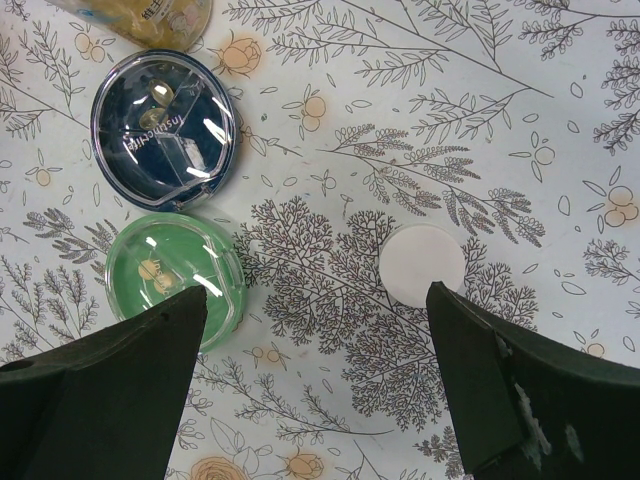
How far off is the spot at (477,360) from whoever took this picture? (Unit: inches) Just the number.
4.0
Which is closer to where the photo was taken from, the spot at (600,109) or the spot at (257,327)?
spot at (600,109)
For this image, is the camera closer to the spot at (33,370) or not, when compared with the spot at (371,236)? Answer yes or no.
yes
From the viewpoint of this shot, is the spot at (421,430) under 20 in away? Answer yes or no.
yes
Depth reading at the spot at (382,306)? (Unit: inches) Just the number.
7.8
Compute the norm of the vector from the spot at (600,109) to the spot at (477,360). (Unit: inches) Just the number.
5.3
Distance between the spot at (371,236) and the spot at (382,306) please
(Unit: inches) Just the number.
1.4
